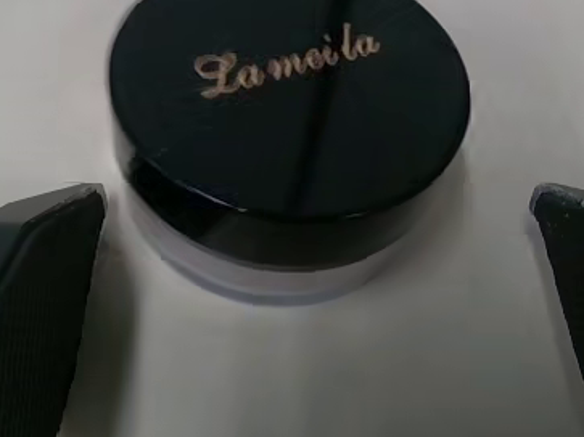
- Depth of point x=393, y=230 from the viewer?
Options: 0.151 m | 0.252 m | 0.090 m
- 0.090 m
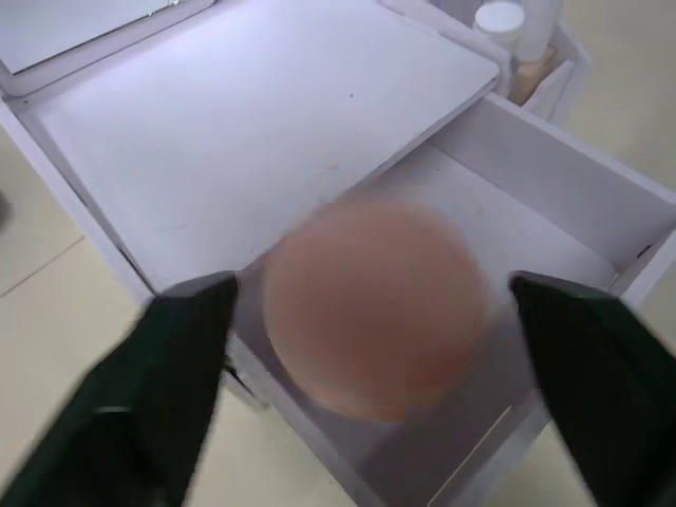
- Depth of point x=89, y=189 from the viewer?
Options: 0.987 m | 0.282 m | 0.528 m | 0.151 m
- 0.151 m
